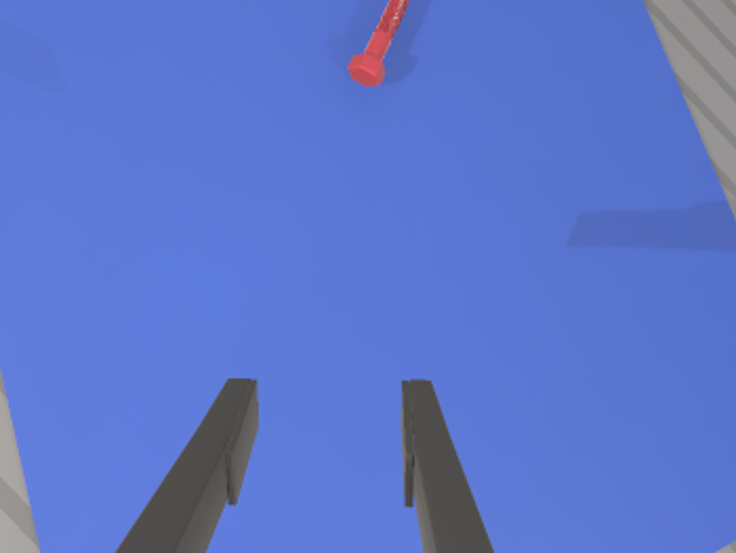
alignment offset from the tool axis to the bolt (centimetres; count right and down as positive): (1, -7)
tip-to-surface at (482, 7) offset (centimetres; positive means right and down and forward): (5, -8, 18)
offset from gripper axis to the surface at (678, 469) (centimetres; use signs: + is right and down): (13, 10)
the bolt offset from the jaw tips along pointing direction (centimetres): 14
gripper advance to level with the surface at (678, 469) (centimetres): 10
